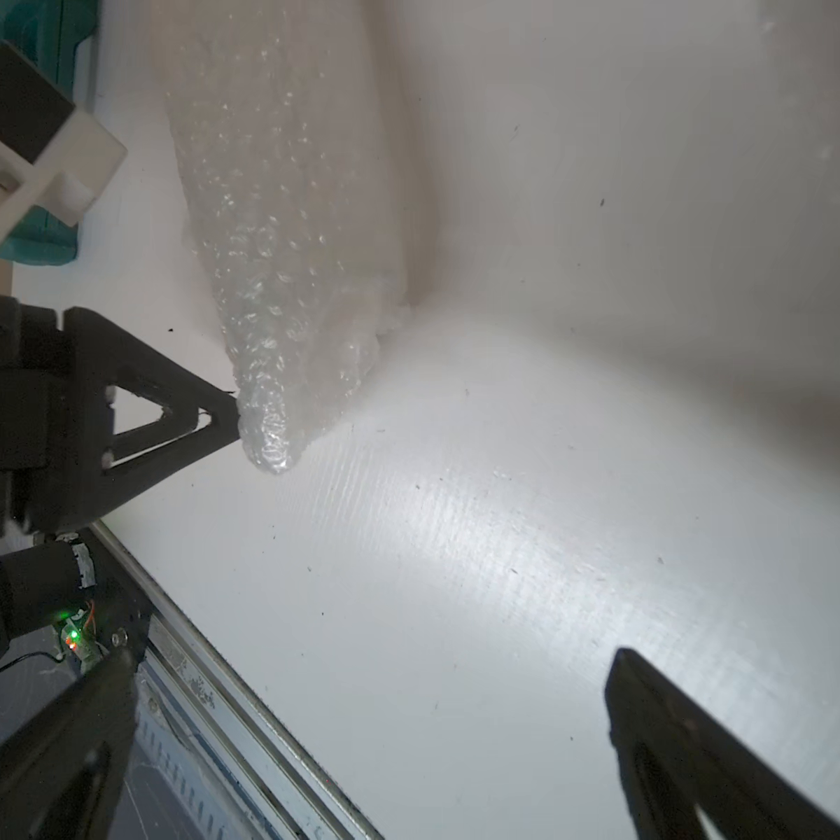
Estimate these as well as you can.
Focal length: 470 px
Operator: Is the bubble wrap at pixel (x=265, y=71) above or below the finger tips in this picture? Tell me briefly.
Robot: The bubble wrap at pixel (x=265, y=71) appears above the finger tips in the picture.
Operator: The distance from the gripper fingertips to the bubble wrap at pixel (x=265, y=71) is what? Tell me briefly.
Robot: About 17.0cm.
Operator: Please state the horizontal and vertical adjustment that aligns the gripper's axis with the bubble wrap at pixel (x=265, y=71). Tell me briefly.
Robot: It's 3.2cm left and 11.3cm up in the gripper's frame.
